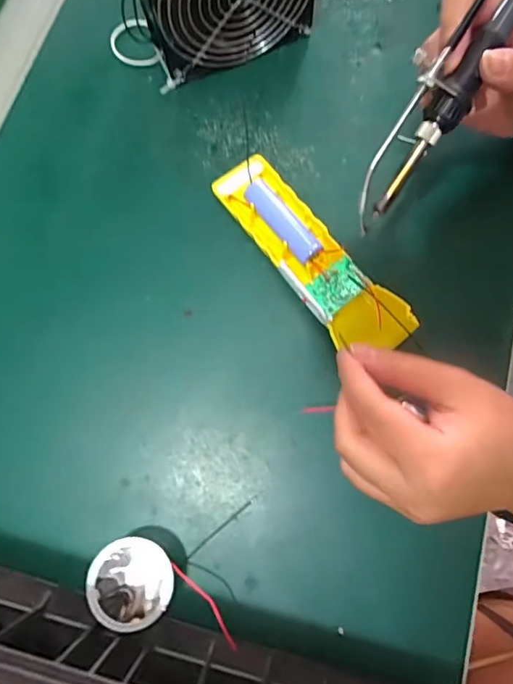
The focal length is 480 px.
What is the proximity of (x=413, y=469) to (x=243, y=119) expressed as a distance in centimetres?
27.7

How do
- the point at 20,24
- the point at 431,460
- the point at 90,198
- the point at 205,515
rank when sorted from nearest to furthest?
1. the point at 431,460
2. the point at 205,515
3. the point at 90,198
4. the point at 20,24

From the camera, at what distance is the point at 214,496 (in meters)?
0.32

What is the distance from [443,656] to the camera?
0.29m

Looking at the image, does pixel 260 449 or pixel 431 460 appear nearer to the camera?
pixel 431 460

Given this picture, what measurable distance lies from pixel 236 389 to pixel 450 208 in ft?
0.66

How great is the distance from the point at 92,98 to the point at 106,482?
277 millimetres

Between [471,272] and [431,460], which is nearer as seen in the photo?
[431,460]

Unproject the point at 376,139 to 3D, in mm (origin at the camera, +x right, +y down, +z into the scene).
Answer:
(91, -154, 349)

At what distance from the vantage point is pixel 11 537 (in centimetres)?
31.0

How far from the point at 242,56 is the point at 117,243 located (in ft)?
0.57

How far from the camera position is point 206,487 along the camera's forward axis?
316 mm

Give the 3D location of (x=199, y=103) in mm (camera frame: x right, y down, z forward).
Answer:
(-43, -184, 362)

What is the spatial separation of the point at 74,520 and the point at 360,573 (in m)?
0.18

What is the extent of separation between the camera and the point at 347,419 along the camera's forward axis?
0.828 ft

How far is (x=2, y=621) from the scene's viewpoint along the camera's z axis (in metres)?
0.29

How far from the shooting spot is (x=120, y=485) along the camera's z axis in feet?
1.04

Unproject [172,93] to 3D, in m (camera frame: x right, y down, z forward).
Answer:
(-0.064, -0.193, 0.365)

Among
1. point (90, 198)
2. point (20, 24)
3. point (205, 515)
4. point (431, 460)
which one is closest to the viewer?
point (431, 460)

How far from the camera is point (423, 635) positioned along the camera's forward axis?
294 millimetres

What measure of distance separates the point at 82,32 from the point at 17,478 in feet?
1.10

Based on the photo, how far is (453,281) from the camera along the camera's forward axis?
1.120 feet
